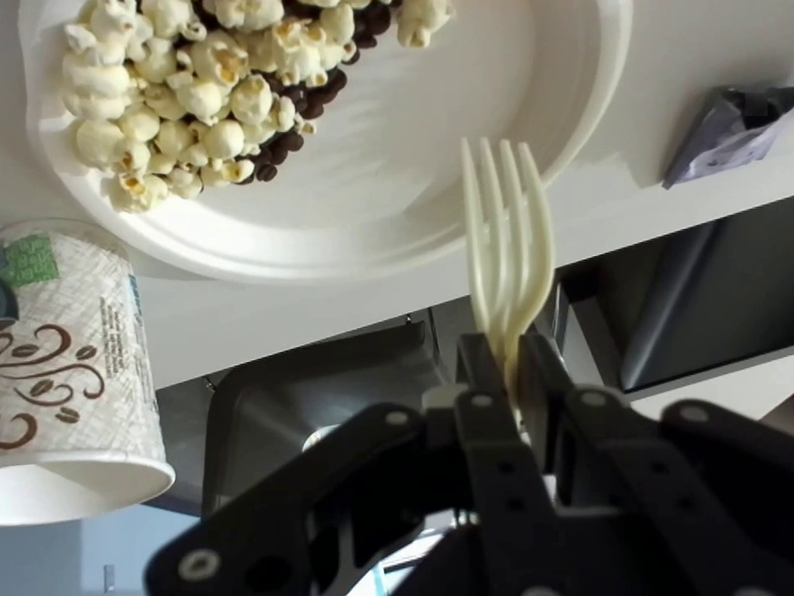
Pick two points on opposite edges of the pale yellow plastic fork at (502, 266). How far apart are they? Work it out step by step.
True size ≈ 2.4 cm
Endpoints: (468, 269), (553, 263)
Apparent size = √((553 − 468)² + (269 − 263)²) = 85 px
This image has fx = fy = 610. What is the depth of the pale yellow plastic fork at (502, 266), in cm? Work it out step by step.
Depth = focal length × true size / apparent size = 610 × 2.4 / 85 = 17.2 cm
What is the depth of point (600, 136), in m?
0.308
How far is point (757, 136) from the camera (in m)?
0.312
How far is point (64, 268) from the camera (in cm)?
25.5
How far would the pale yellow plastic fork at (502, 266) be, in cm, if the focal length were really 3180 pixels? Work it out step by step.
Depth = focal length × true size / apparent size = 3180 × 2.4 / 85 = 89.8 cm
